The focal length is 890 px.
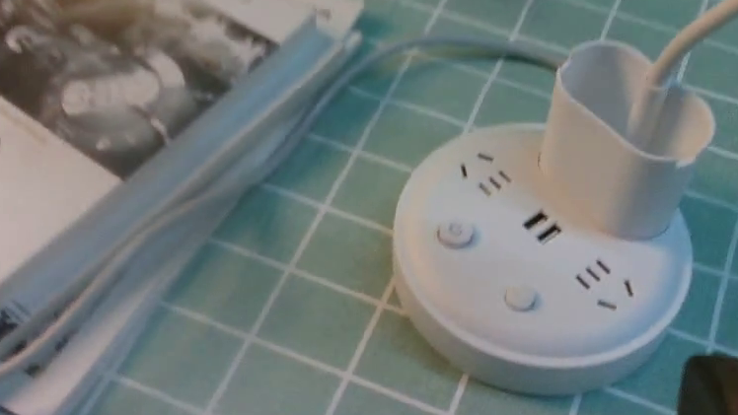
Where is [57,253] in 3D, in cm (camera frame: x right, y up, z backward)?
(-12.8, -1.9, -37.8)

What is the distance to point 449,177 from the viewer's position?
413mm

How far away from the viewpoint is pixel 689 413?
0.102 m

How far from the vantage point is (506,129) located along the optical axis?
43.1 cm

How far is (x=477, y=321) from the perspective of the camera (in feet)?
1.221

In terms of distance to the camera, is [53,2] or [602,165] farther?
[53,2]

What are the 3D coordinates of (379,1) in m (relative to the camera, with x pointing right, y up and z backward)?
(0.006, 0.122, -0.526)

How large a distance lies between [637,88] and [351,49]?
0.172 meters

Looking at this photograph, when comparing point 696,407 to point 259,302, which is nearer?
point 696,407

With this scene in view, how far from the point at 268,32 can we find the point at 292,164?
0.067 meters

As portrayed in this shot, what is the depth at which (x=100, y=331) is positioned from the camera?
0.398 m

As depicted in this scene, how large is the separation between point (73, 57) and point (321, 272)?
0.153 meters

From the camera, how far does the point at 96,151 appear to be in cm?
39.5

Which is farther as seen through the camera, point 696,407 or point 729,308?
point 729,308

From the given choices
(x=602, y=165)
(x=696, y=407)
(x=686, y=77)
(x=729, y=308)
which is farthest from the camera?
(x=686, y=77)

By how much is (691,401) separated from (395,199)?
1.137 feet

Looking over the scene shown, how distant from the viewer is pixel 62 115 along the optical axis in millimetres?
405

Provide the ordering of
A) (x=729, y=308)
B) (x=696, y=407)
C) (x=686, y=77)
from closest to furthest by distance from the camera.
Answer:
(x=696, y=407), (x=729, y=308), (x=686, y=77)

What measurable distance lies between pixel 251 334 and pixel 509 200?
13.1 centimetres

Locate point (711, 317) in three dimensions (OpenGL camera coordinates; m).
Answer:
(0.158, -0.051, -0.407)

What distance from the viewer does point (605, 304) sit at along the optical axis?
37.5 cm

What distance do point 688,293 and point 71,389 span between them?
27.7 centimetres

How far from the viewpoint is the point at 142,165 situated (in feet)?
1.288
